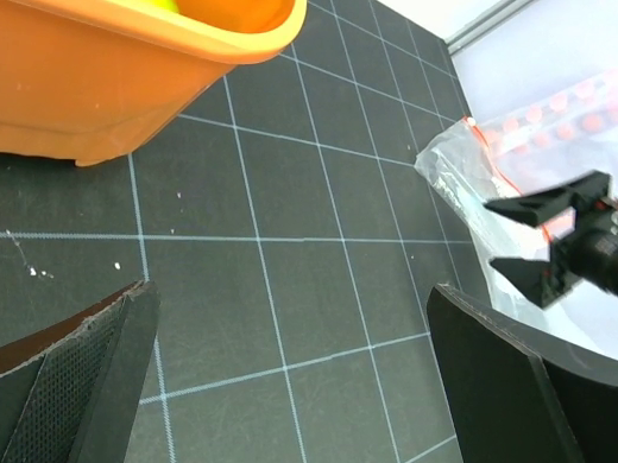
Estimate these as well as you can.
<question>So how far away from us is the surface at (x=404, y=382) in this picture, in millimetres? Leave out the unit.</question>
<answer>459</answer>
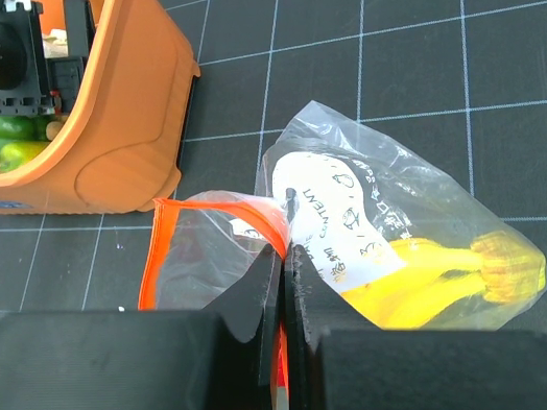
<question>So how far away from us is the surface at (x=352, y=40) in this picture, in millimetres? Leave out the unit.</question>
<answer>448</answer>
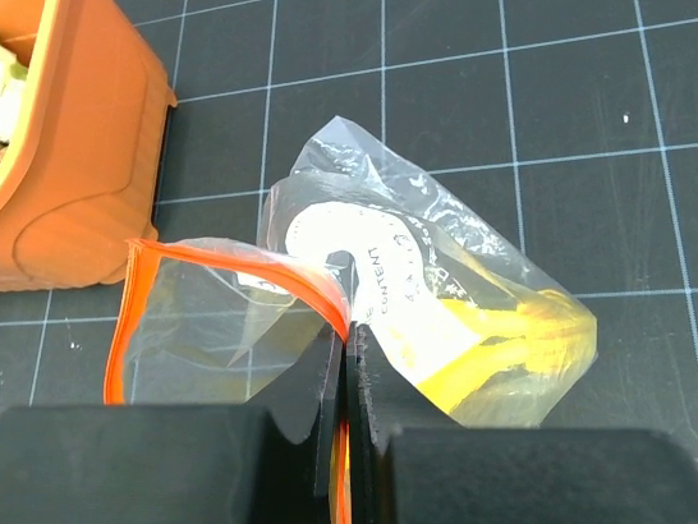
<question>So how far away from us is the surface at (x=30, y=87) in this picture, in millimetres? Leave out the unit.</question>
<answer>303</answer>
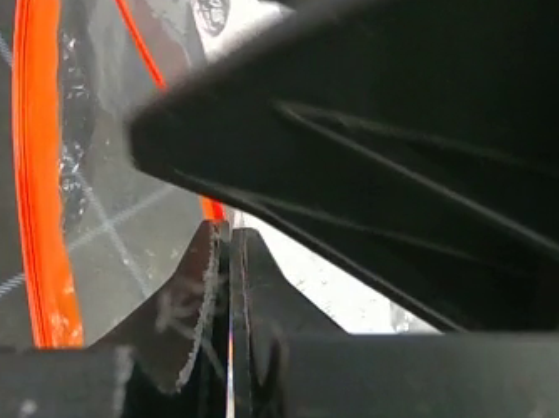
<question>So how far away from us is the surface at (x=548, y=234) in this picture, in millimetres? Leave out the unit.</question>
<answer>91</answer>
